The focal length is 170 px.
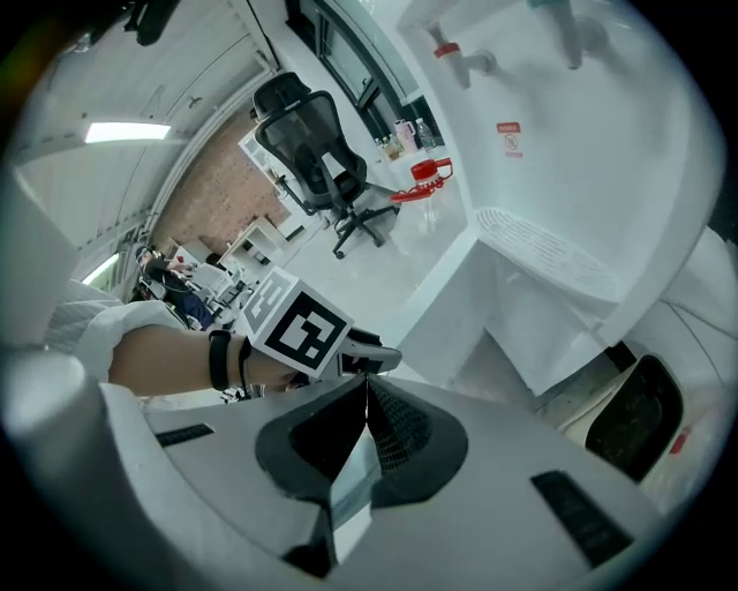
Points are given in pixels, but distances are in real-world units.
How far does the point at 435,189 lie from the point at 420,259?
18.4cm

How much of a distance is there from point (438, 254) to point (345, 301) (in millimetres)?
733

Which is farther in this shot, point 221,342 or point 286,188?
point 286,188

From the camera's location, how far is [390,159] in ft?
4.246

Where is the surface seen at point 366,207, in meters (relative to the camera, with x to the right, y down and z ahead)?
(-0.051, -1.014, 1.949)

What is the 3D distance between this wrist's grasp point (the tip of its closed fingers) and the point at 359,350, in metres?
0.074

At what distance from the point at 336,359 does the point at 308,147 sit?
119.9cm

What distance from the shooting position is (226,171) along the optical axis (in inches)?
87.27

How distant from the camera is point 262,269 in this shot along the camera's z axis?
3065 mm

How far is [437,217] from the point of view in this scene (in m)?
0.371

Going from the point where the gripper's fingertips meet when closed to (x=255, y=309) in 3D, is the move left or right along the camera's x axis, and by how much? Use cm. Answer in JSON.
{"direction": "left", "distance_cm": 9.0}

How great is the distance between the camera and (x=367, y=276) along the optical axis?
110.2 cm

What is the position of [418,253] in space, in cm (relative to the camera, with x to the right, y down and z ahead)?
(12.7, -10.5, 45.2)

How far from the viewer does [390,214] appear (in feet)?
4.895

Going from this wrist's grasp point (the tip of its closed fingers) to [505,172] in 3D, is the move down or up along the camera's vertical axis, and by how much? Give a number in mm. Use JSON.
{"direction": "up", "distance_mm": 203}

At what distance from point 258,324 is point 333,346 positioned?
0.063 meters

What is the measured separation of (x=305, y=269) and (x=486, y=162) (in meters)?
1.786

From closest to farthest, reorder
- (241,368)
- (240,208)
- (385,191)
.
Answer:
(241,368) → (385,191) → (240,208)

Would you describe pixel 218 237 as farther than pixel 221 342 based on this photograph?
Yes

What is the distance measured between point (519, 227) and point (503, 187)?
59 millimetres

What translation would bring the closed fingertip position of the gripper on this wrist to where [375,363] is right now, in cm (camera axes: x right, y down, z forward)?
(1.3, 2.8, 8.7)

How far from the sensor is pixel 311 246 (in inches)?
83.98

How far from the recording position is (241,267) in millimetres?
2295

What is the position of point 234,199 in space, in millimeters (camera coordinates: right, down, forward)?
(-2533, -1748, 2546)

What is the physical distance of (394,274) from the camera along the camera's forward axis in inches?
38.36

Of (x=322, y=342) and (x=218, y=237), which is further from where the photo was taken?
(x=218, y=237)

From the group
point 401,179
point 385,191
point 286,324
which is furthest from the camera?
point 385,191
